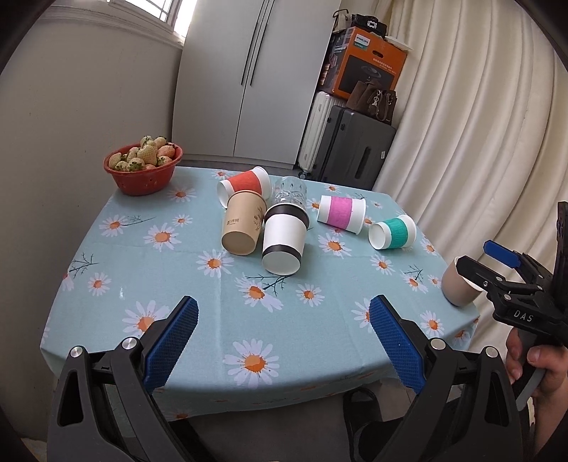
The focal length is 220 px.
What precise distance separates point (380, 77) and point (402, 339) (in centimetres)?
160.3

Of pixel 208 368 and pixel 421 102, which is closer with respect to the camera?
pixel 208 368

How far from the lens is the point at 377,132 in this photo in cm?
112.8

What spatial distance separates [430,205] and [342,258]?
90.7cm

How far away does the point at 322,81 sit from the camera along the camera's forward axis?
129.8 centimetres

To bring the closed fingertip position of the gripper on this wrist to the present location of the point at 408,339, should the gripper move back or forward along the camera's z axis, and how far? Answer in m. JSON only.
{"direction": "back", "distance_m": 0.060}

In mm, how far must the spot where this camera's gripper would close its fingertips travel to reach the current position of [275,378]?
136

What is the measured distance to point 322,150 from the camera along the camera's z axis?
1.38 m

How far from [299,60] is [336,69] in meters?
0.30

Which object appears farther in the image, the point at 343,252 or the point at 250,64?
the point at 250,64

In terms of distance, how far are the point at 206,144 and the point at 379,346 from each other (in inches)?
65.94

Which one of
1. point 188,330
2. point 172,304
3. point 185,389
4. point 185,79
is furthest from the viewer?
point 185,79

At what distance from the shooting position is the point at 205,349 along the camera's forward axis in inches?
8.22

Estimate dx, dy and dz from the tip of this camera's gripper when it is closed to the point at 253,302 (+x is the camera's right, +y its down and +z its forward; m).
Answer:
(-0.040, 0.049, 0.143)

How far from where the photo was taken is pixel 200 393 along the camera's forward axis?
0.18m

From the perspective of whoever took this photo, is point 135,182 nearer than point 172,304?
No

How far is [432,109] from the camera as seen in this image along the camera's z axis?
874 mm

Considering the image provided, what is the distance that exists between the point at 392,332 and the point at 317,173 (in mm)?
1488

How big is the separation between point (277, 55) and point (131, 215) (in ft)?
4.83

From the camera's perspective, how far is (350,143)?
1.17m

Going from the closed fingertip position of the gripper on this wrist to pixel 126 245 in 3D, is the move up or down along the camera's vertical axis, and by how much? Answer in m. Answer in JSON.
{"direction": "up", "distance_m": 0.022}

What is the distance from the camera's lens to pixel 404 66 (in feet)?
3.25

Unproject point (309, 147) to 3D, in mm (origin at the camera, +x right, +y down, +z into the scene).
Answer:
(183, -678, 1553)

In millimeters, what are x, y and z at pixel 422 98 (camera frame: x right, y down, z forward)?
(807, -812, 903)

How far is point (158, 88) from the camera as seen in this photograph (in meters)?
0.92

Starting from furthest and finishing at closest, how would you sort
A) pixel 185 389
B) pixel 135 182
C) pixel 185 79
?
pixel 185 79, pixel 135 182, pixel 185 389

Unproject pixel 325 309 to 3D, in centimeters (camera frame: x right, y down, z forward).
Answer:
(5.6, 10.0, 29.1)
